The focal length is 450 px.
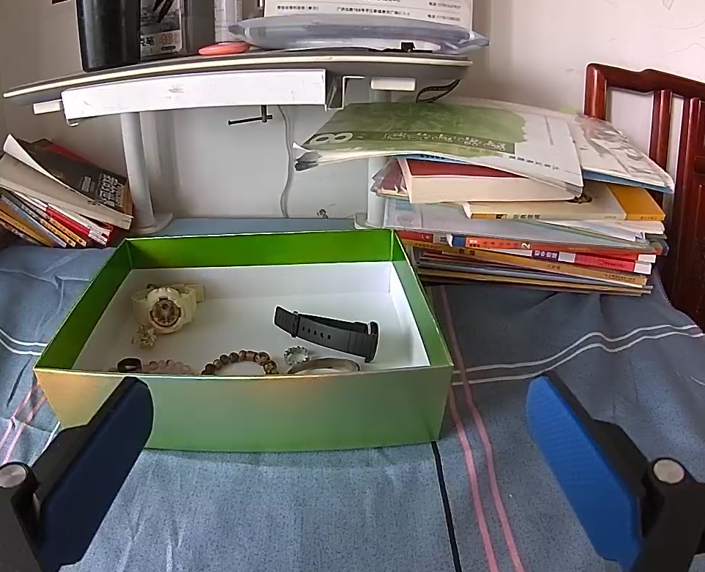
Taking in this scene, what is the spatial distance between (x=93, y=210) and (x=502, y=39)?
62.4cm

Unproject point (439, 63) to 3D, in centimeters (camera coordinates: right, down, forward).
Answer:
(7.2, -18.0, 33.0)

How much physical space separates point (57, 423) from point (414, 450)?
27.8cm

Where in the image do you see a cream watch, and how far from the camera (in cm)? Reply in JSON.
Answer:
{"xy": [165, 306], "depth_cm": 39.4}

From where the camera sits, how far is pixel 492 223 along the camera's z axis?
0.43 meters

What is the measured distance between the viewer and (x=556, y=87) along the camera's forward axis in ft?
1.92

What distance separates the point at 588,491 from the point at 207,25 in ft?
1.78

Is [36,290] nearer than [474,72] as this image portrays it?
Yes

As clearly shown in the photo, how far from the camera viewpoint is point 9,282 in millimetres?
454

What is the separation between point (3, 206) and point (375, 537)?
0.65 m

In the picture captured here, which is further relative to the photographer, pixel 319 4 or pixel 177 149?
pixel 177 149

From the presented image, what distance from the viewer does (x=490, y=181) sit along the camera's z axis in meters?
0.39

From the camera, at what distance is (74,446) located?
0.232 feet

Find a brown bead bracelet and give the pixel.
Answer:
(238, 358)

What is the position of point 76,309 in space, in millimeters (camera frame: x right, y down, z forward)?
(-217, 23, 307)

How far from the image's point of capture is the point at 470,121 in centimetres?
43.3

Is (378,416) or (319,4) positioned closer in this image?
(378,416)

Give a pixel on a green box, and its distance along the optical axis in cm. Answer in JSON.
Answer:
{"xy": [244, 411], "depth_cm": 26.7}

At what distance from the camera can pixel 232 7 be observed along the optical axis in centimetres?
42.0

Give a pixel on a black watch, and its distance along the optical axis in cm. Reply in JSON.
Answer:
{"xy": [326, 329], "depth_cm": 37.2}

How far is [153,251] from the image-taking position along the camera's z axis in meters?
0.42
